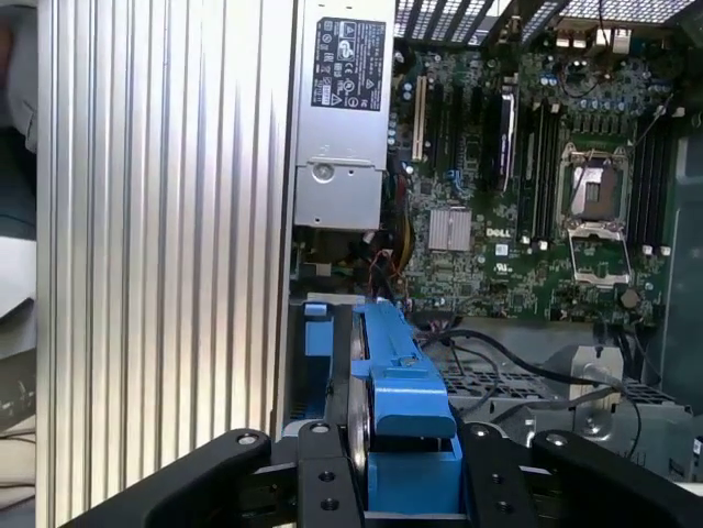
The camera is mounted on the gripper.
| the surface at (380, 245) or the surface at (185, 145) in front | surface at (380, 245) |
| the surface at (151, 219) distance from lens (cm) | 49.7 |
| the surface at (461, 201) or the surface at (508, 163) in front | surface at (508, 163) |
